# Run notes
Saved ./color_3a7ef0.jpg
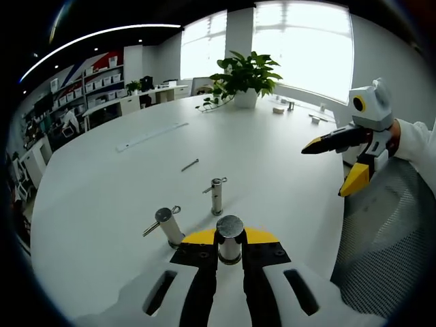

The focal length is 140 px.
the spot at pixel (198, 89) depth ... 180.3 centimetres
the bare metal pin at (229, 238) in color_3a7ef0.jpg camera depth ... 9.3 centimetres
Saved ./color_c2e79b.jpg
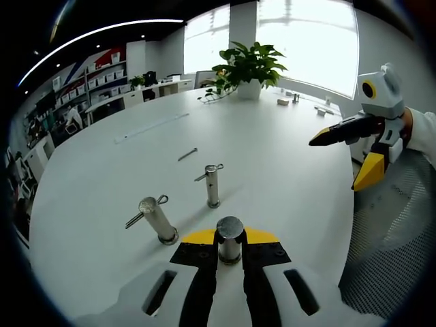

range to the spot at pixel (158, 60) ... 387.6 centimetres
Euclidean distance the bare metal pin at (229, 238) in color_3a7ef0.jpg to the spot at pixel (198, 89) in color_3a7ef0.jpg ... 209.5 centimetres
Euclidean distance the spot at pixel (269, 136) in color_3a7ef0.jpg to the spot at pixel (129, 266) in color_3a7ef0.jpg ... 49.4 centimetres
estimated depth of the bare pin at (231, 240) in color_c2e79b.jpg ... 9.4 centimetres
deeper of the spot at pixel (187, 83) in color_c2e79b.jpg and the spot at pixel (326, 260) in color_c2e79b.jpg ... the spot at pixel (187, 83) in color_c2e79b.jpg
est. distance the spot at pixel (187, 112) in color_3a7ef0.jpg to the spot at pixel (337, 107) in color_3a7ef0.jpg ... 218.2 centimetres
